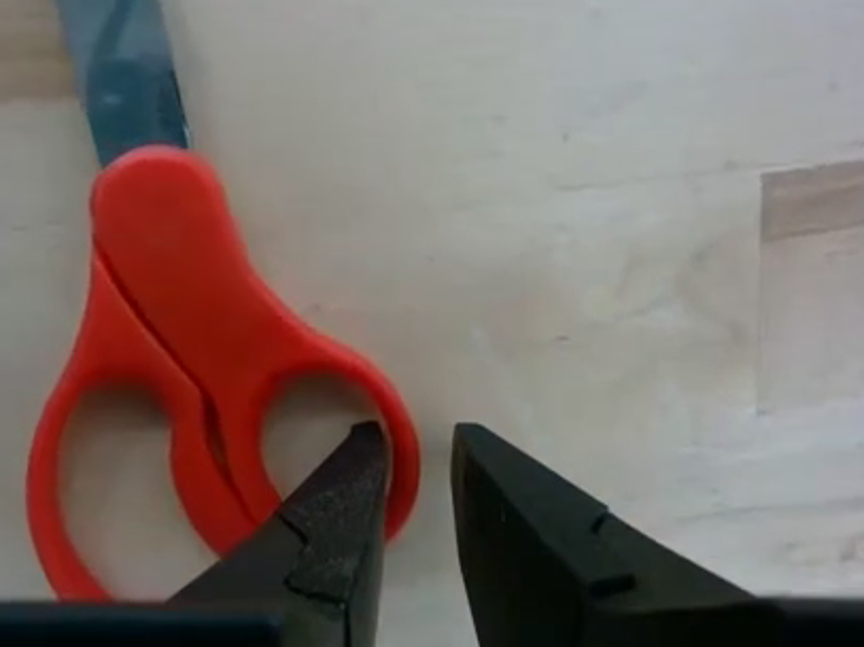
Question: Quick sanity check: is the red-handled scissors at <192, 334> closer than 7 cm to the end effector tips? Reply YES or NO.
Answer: YES

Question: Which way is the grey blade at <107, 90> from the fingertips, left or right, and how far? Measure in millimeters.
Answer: I'd say 40 mm left.

